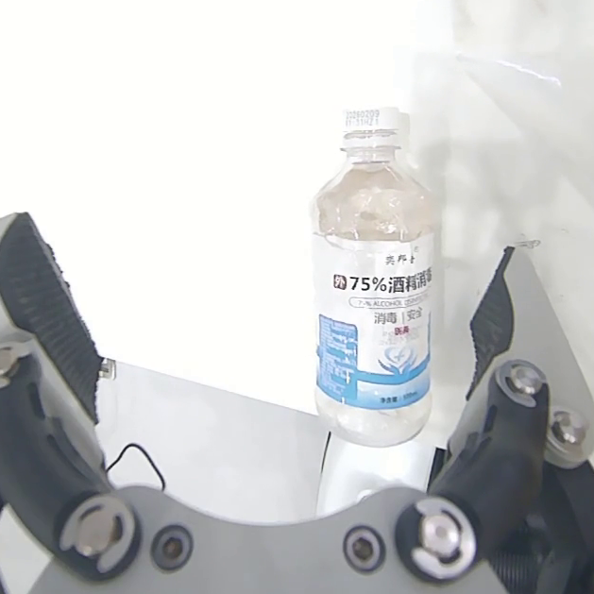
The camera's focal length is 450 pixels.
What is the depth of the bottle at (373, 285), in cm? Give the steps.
True span: about 17.5 cm
Opposite edges: (373, 109), (373, 446)
Apparent span = 446 - 109 = 337 px
Depth = focal length * true span / apparent span = 450 * 17.5 / 337 = 23.4 cm
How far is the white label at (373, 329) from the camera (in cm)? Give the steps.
True span: about 8.8 cm
Opposite edges: (372, 241), (375, 408)
Apparent span = sqrt((375 - 372)^2 + (408 - 241)^2) = 167 px
Depth = focal length * true span / apparent span = 450 * 8.8 / 167 = 23.7 cm
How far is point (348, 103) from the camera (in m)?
0.264
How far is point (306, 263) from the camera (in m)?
0.295
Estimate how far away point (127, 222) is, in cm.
32.5
